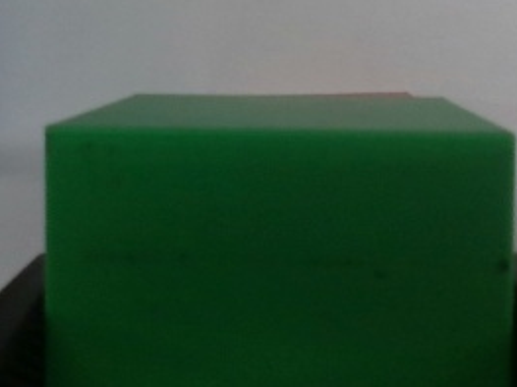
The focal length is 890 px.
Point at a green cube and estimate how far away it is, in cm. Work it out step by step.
Position in the image: (280, 226)
Endpoints: (48, 268), (510, 268)
Apparent size = 510 - 48 = 462 px
True size ≈ 5.1 cm
Depth = focal length × true size / apparent size = 890 × 5.1 / 462 = 9.8 cm
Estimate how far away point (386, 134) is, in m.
0.099
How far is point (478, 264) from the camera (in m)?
0.099
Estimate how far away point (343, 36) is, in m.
0.212
